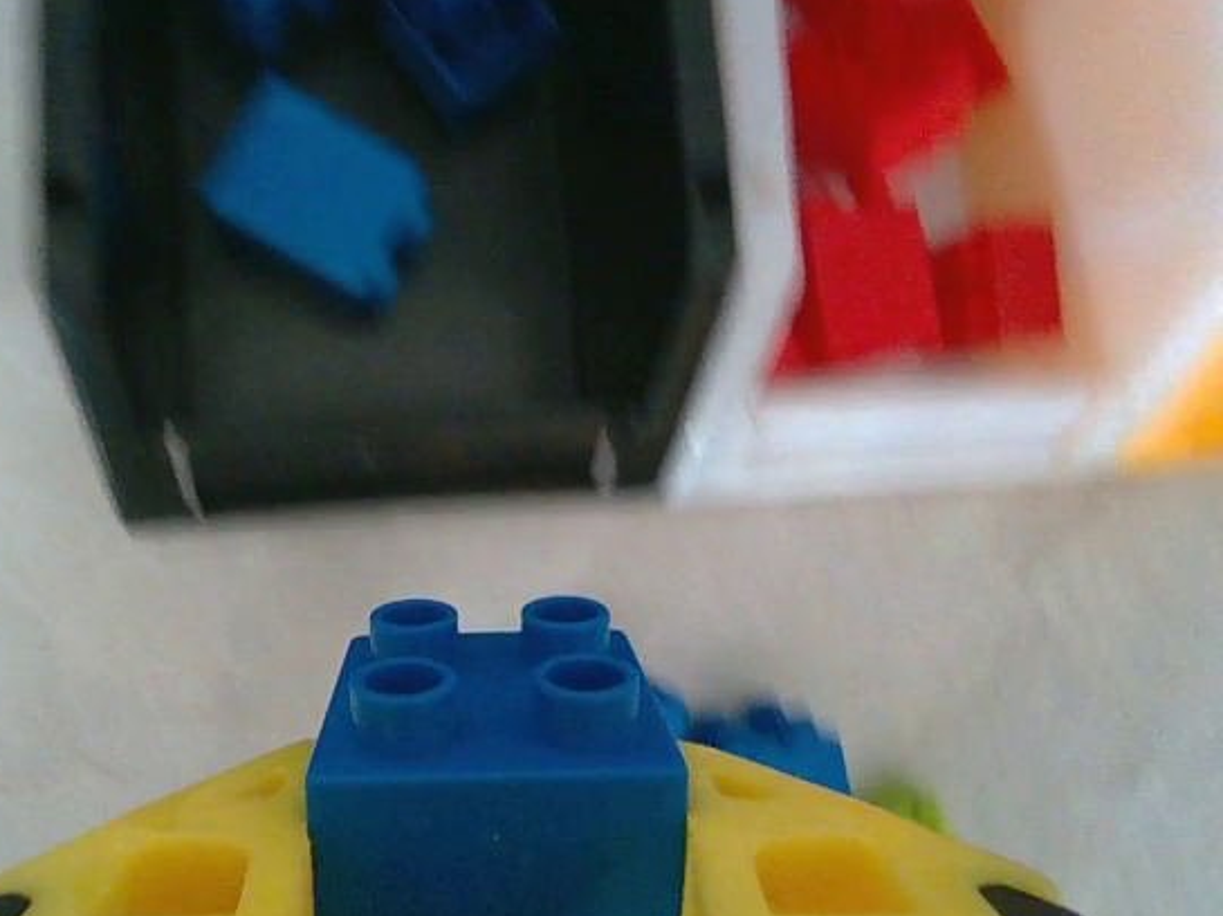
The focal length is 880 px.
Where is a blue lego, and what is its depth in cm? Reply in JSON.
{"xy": [497, 780], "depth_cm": 7.1}
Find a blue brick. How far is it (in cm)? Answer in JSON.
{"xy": [467, 61], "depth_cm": 20.9}
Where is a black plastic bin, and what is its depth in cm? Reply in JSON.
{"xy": [532, 360], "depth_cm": 23.0}
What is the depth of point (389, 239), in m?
0.195
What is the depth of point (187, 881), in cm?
7.0
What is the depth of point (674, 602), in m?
0.237
